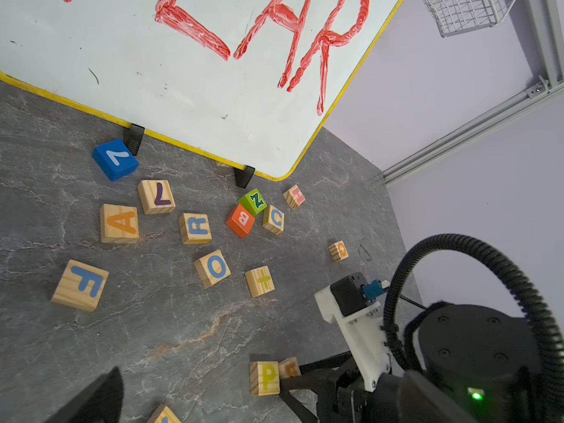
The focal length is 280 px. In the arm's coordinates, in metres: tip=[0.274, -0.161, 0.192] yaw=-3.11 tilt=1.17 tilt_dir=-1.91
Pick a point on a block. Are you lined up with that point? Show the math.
Block: at (83, 280)
Where the gripper would land if lowered straight down: (94, 407)
Error right in the image ~ -0.035 m
Error up in the image ~ 0.080 m
Image right, in the arm's axes = (cos(yaw), sin(yaw)) = (cos(-3.11), sin(-3.11)) = (-1.000, -0.032)
Image up, in the arm's axes = (-sin(yaw), cos(yaw)) = (0.032, -1.000)
Move = error right * image right + error up * image up = -0.035 * (-1.000, -0.032) + 0.080 * (0.032, -1.000) = (0.038, -0.079) m
Goal = tip + move = (0.274, -0.161) + (0.038, -0.079) = (0.312, -0.240) m
Length of the move = sqrt(0.038**2 + (-0.079)**2) = 0.088 m
Lined up (within 0.02 m)? 0.088 >= 0.02, so no
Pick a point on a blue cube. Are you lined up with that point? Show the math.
Blue cube: at (113, 157)
Where the gripper would land if lowered straight down: (94, 407)
Error right in the image ~ -0.044 m (measured parallel to the ground, though from here the point appears right of the landing spot)
Error up in the image ~ 0.198 m
Image right, in the arm's axes = (cos(yaw), sin(yaw)) = (cos(-3.11), sin(-3.11)) = (-1.000, -0.032)
Image up, in the arm's axes = (-sin(yaw), cos(yaw)) = (0.032, -1.000)
Move = error right * image right + error up * image up = -0.044 * (-1.000, -0.032) + 0.198 * (0.032, -1.000) = (0.050, -0.197) m
Goal = tip + move = (0.274, -0.161) + (0.050, -0.197) = (0.324, -0.358) m
Length of the move = sqrt(0.050**2 + (-0.197)**2) = 0.203 m
Lined up (within 0.02 m)? 0.203 >= 0.02, so no
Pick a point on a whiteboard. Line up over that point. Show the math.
Whiteboard: at (127, 53)
Where the gripper would land if lowered straight down: (94, 407)
Error right in the image ~ -0.067 m (measured parallel to the ground, though from here the point appears right of the landing spot)
Error up in the image ~ 0.259 m
Image right, in the arm's axes = (cos(yaw), sin(yaw)) = (cos(-3.11), sin(-3.11)) = (-1.000, -0.032)
Image up, in the arm's axes = (-sin(yaw), cos(yaw)) = (0.032, -1.000)
Move = error right * image right + error up * image up = -0.067 * (-1.000, -0.032) + 0.259 * (0.032, -1.000) = (0.075, -0.257) m
Goal = tip + move = (0.274, -0.161) + (0.075, -0.257) = (0.349, -0.418) m
Length of the move = sqrt(0.075**2 + (-0.257)**2) = 0.268 m
Lined up before the move (within 0.02 m)? 0.268 >= 0.02, so no
